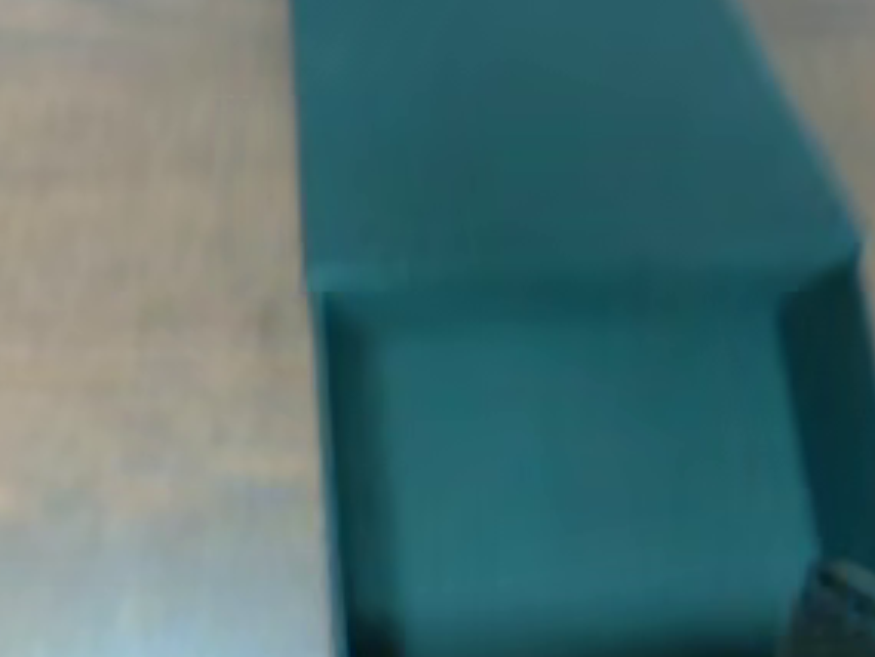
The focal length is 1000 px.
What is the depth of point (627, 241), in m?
0.357
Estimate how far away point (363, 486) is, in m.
0.413
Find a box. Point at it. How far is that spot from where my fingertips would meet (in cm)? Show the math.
Where the fingertips would meet: at (303, 608), depth ≈ 9.5 cm
Box: at (609, 440), depth ≈ 41.4 cm
Ahead = object depth − fingertip depth = 41.4 − 9.5 = 31.9 cm
Right of the fingertips ≈ 12.4 cm
Down from the fingertips ≈ 4.3 cm
Straight-line distance = √(ahead² + right² + down²) = √(31.9² + 12.4² + 4.3²) = 34.5 cm
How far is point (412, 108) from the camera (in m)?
0.417
